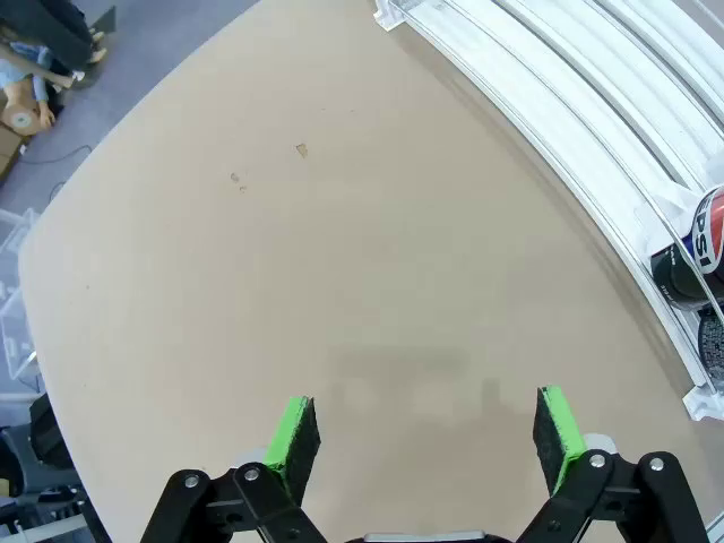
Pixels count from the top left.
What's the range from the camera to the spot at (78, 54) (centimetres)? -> 169.1 cm
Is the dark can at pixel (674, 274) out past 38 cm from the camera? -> No
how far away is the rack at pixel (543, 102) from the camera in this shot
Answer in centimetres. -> 24.1 cm
